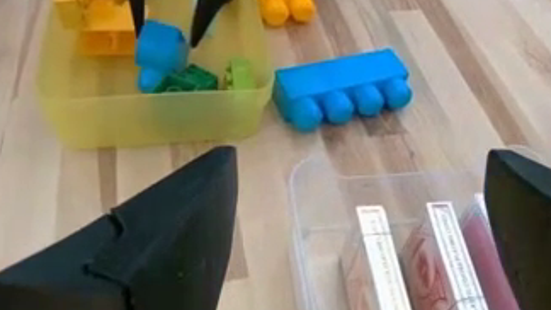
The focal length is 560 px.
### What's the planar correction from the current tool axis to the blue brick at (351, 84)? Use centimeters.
Right by 2.6 cm; down by 13.3 cm

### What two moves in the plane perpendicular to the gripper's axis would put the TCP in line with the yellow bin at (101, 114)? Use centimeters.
Left by 17.3 cm; down by 12.2 cm

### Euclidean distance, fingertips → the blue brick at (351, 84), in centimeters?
40.8 cm

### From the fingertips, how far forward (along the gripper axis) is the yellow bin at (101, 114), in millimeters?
291 mm

